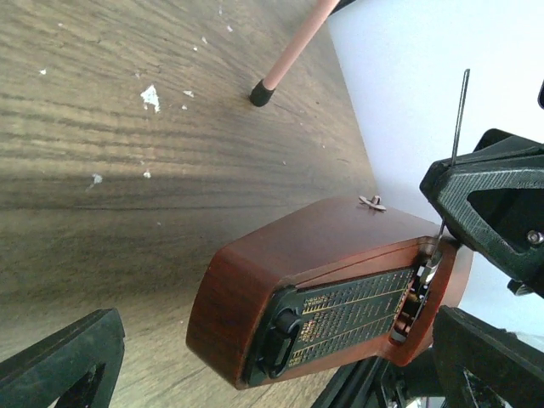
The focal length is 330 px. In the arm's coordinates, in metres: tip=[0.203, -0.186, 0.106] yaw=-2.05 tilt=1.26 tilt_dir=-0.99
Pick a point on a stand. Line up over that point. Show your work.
Stand: pixel (262, 92)
Going straight down, the gripper lands at: (238, 333)
Error right in the picture ≈ 0.095 m
Error up in the picture ≈ 0.248 m
Picture right, in the arm's axes = (cos(yaw), sin(yaw)) = (cos(-2.05), sin(-2.05)) = (-0.461, -0.887)
Picture up, in the arm's axes = (-sin(yaw), cos(yaw)) = (0.887, -0.461)
Move = error right × picture right + error up × picture up = 0.095 × (-0.461, -0.887) + 0.248 × (0.887, -0.461) = (0.176, -0.199) m
Target = tip + move = (0.203, -0.186) + (0.176, -0.199) = (0.379, -0.385) m
Length of the move = √(0.176² + (-0.199)²) = 0.266 m
Already lined up (within 0.02 m)? 0.266 ≥ 0.02, so no
